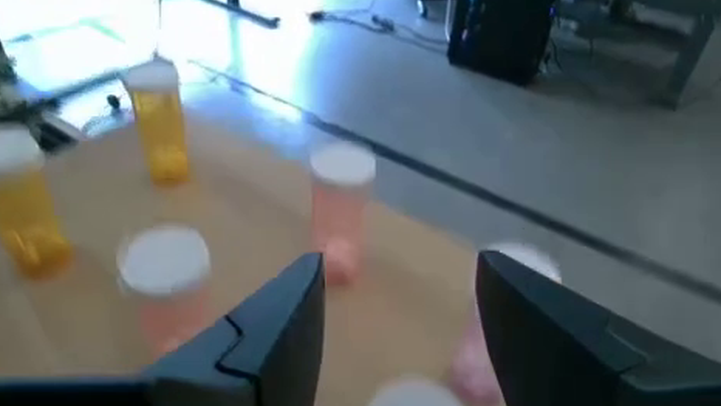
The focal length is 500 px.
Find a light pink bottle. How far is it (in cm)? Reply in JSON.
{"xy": [342, 161], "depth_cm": 19.8}
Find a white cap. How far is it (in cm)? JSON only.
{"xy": [163, 259], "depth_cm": 15.3}
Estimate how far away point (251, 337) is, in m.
0.067
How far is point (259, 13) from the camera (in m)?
2.982
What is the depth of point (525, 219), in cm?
176.7
